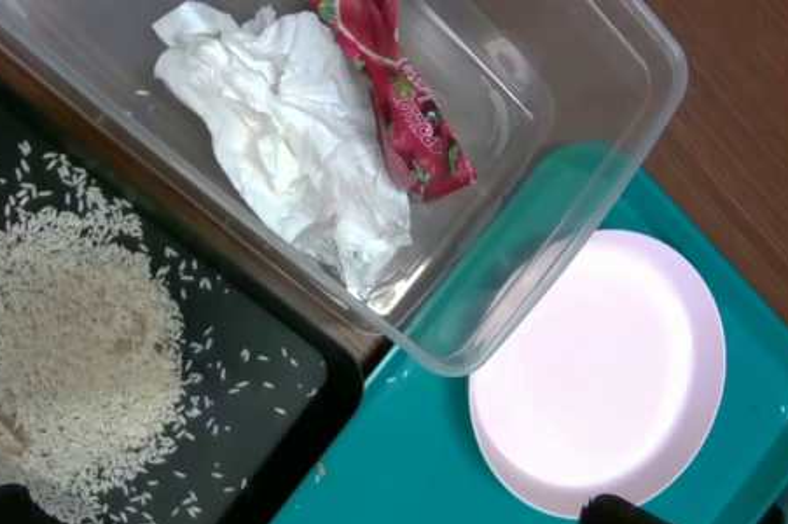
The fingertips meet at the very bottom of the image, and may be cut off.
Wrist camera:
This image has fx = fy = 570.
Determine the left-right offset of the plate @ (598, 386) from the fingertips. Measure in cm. Right 19.2 cm.
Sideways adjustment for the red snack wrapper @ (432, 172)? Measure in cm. Right 6.1 cm.
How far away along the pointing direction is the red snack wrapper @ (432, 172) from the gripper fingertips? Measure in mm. ~220 mm.
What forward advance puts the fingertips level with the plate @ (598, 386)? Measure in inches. ~9.8 in.
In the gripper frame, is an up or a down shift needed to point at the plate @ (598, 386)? Down.
